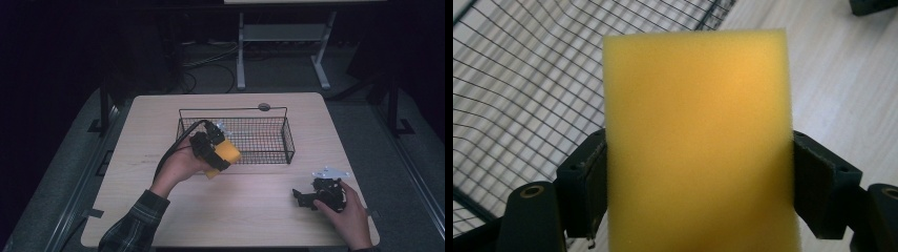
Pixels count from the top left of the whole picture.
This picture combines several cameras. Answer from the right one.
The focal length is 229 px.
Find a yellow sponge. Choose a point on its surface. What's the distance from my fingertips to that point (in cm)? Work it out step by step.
Where the fingertips would meet: pixel (695, 141), depth ≈ 11.4 cm
Yellow sponge: pixel (697, 142), depth ≈ 7.7 cm
Ahead = object depth − fingertip depth = 7.7 − 11.4 = -3.7 cm
Right of the fingertips ≈ -0.2 cm
Down from the fingertips ≈ -0.2 cm
Total distance = √(ahead² + right² + down²) = √((-3.7)² + (-0.2)² + (-0.2)²) = 3.7 cm
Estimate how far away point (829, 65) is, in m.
0.226
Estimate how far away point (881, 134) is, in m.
0.214
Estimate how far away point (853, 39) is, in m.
0.229
